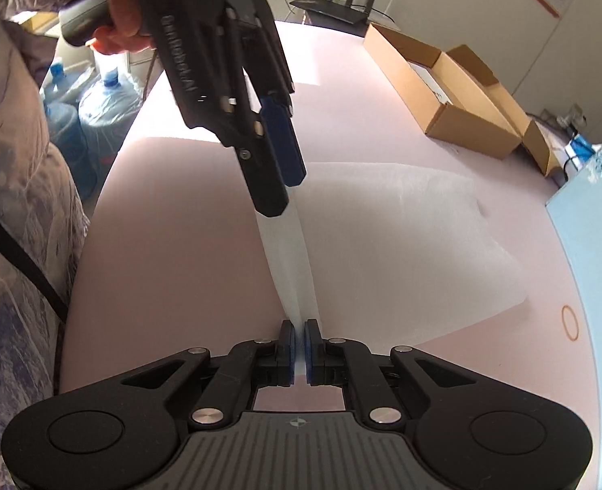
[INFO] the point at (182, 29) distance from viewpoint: 0.08 m.
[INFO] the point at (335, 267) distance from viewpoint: 0.19 m.
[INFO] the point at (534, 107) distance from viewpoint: 1.53 m.
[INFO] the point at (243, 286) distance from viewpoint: 0.17 m.
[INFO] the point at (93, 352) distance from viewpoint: 0.13 m.
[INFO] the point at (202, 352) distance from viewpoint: 0.09 m.
